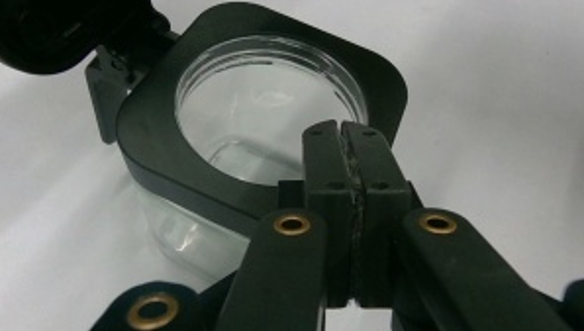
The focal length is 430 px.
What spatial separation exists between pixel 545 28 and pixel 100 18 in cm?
30.9

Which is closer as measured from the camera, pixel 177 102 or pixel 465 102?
pixel 177 102

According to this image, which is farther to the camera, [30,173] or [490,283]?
[30,173]

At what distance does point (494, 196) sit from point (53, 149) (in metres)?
0.219

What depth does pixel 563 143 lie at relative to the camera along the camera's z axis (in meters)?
0.246

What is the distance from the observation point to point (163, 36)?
14.2cm

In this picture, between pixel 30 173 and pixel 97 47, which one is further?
pixel 30 173

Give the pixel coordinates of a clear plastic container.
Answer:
[271,100]

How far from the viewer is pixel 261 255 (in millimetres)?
68

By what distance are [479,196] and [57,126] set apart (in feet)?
0.699

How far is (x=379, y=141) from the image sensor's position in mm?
101

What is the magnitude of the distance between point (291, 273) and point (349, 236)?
0.073ft

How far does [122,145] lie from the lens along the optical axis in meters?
0.112

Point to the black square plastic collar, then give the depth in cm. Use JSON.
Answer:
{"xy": [157, 126], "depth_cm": 11.6}

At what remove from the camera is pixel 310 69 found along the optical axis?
15.0cm

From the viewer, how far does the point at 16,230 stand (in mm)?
179

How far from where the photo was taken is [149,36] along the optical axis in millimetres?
141

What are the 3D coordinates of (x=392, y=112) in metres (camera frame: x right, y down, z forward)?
(0.031, -0.016, 0.131)

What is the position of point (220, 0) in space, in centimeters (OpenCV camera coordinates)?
(-4.5, -10.5, 27.2)

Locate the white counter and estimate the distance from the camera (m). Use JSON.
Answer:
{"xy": [528, 77], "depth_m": 0.275}
